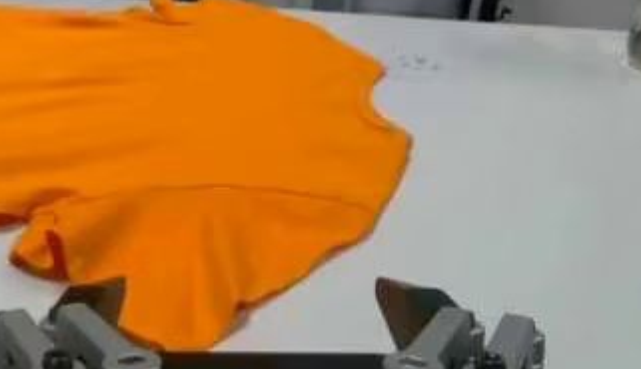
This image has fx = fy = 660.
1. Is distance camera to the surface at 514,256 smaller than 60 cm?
Yes.
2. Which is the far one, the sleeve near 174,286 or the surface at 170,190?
The surface at 170,190 is further.
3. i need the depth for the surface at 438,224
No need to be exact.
40 cm.
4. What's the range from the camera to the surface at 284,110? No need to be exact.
It's about 51 cm away.
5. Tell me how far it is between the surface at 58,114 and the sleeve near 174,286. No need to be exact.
roughly 22 cm
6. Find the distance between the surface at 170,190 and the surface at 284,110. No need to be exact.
It's about 15 cm.
